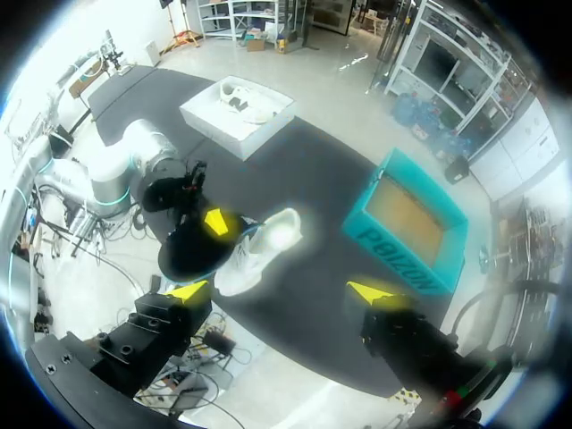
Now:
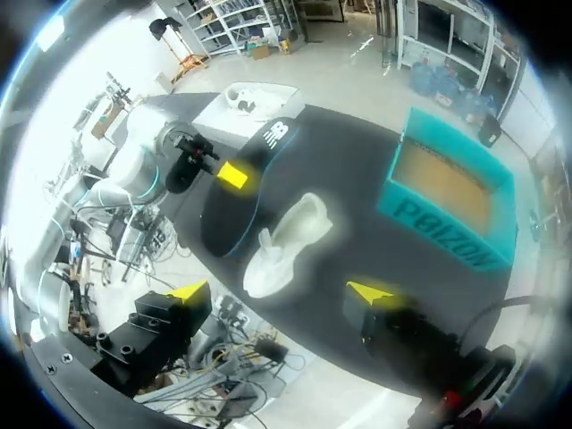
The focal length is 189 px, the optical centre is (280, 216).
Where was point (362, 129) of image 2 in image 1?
[342, 153]
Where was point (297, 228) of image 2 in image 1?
[273, 236]
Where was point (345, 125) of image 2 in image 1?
[327, 146]
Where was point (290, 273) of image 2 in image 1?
[259, 276]
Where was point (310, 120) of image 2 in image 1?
[296, 132]
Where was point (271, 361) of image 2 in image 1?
[218, 354]
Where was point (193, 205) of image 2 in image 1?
hidden
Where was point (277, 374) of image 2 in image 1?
[225, 367]
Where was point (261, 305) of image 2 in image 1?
[228, 302]
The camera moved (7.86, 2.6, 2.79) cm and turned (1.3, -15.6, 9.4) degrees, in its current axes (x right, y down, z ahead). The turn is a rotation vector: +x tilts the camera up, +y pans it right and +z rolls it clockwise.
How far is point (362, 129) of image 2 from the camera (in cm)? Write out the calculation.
Match in image 1: (342, 153)
Lens distortion: too large to triangulate
Depth by eye ≈ 54.6 cm
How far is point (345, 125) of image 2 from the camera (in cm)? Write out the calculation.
Match in image 1: (327, 146)
Lens distortion: too large to triangulate
Depth by eye ≈ 56.9 cm
